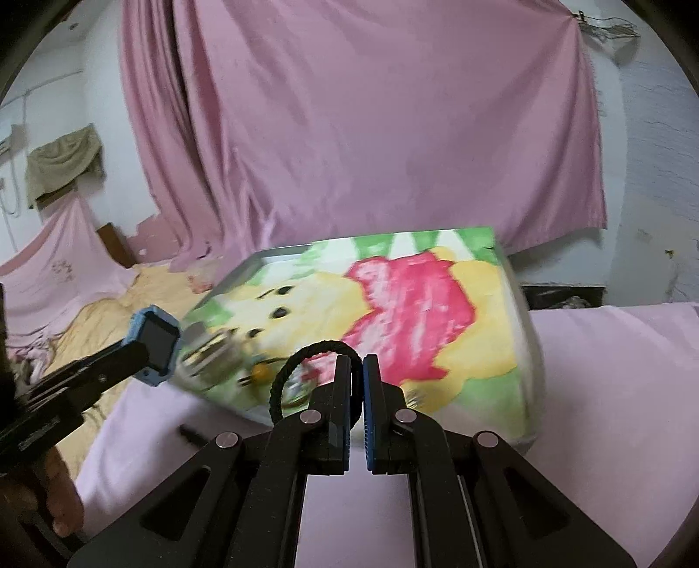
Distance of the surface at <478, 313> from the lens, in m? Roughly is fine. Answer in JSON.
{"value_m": 0.23}

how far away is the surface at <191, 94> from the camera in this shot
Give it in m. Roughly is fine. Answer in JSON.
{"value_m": 0.72}

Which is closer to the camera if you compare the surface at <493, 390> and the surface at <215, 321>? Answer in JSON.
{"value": "surface at <493, 390>"}

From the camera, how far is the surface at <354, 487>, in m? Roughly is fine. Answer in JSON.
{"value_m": 0.14}

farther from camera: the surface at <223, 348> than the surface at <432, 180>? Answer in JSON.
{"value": false}

